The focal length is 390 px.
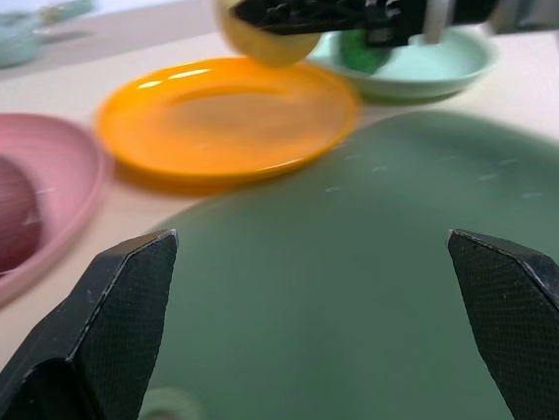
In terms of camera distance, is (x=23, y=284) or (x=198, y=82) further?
(x=198, y=82)

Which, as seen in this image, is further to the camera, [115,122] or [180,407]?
[115,122]

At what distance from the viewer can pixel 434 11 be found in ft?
0.636

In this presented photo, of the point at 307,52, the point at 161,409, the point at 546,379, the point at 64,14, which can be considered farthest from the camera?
the point at 64,14

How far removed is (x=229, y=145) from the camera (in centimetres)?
28.5

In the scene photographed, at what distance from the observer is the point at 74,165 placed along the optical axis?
0.261 meters

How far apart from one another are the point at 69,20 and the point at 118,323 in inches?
24.36

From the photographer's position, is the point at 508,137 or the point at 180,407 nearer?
the point at 180,407

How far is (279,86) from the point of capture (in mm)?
353

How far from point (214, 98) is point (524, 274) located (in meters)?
0.313

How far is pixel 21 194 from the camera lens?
0.606 ft

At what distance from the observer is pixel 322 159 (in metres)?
0.269

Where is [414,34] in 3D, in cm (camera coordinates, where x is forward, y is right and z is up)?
(20.6, 7.2, 9.4)

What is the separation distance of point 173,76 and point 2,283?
0.767 feet

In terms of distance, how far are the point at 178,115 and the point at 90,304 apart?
28.2 cm

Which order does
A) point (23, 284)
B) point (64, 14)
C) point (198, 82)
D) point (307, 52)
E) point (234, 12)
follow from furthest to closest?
point (64, 14), point (198, 82), point (307, 52), point (234, 12), point (23, 284)

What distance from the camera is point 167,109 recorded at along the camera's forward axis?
12.98 inches

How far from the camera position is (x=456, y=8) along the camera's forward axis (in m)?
0.195

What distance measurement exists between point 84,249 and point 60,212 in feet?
0.122

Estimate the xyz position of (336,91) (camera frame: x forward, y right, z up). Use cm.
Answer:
(32.6, 4.8, 10.0)

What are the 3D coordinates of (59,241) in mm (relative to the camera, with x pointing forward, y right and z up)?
(195, -112, -16)

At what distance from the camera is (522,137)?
28.6 cm

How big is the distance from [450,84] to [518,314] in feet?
0.976
